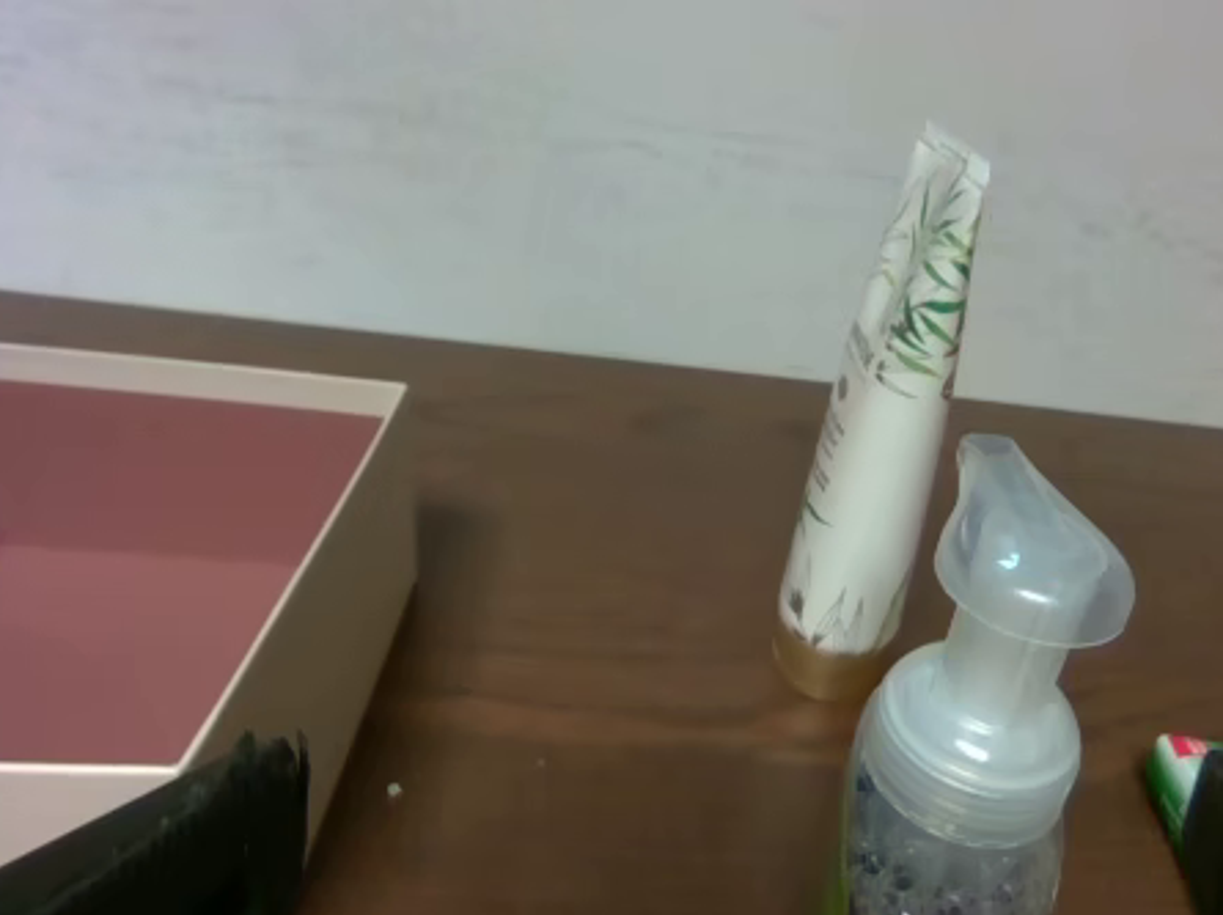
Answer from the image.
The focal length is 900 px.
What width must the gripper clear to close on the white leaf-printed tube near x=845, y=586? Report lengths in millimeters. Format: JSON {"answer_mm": 39}
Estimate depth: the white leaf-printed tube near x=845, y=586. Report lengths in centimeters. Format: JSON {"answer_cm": 32.6}
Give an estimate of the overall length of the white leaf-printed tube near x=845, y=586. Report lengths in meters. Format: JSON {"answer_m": 0.207}
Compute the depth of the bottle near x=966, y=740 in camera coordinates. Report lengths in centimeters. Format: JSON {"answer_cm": 16.6}
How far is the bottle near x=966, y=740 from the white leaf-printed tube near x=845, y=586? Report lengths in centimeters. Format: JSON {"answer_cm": 16.1}
